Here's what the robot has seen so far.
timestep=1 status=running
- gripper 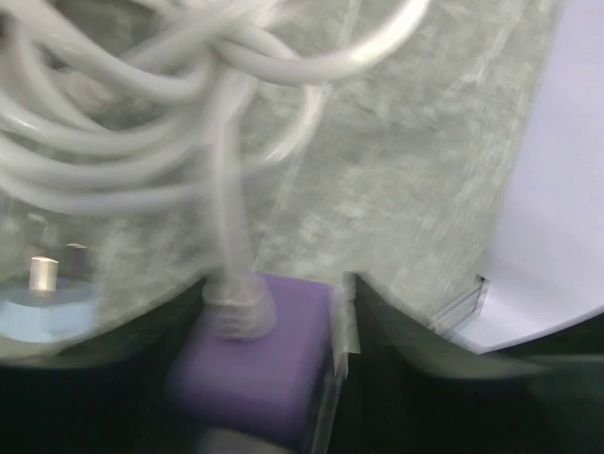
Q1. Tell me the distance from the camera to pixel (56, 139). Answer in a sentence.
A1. The picture puts pixel (56, 139) at a depth of 16.2 cm.

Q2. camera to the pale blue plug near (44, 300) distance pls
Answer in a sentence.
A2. The range from the camera to the pale blue plug near (44, 300) is 16.2 cm.

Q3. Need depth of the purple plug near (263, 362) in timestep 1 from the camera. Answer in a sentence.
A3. Looking through the camera, the purple plug near (263, 362) in timestep 1 is about 9.3 cm away.

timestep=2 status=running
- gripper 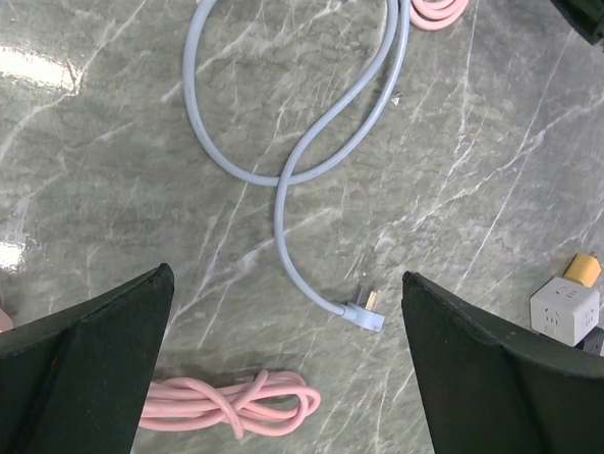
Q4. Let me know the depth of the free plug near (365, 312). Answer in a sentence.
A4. Relative to the camera, the free plug near (365, 312) sits at a depth of 35.0 cm.

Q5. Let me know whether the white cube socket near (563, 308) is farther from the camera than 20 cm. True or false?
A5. True.

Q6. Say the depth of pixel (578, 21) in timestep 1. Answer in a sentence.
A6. By my estimate, pixel (578, 21) in timestep 1 is 50.3 cm from the camera.

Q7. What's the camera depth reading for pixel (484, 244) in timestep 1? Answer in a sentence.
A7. The distance between the lens and pixel (484, 244) in timestep 1 is 61.8 cm.

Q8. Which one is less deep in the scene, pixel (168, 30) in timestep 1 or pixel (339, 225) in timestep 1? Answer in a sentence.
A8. Between pixel (168, 30) in timestep 1 and pixel (339, 225) in timestep 1, the lens is nearest to pixel (168, 30) in timestep 1.

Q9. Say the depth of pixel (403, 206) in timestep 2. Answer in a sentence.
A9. Measured from the camera, pixel (403, 206) in timestep 2 is 38.3 cm away.

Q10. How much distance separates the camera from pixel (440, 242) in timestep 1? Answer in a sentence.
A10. The range from the camera to pixel (440, 242) in timestep 1 is 49.3 cm.

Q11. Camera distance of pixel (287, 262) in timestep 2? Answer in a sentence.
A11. Pixel (287, 262) in timestep 2 lies at roughly 30.3 cm from the camera.

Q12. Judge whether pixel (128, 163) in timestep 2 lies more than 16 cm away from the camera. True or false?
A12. True.

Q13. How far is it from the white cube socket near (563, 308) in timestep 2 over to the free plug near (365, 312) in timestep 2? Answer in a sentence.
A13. The white cube socket near (563, 308) in timestep 2 and the free plug near (365, 312) in timestep 2 are 32.5 cm apart.

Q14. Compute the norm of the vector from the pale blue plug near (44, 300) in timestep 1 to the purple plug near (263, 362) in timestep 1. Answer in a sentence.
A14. From the pale blue plug near (44, 300) in timestep 1 to the purple plug near (263, 362) in timestep 1 it is 11.8 cm.

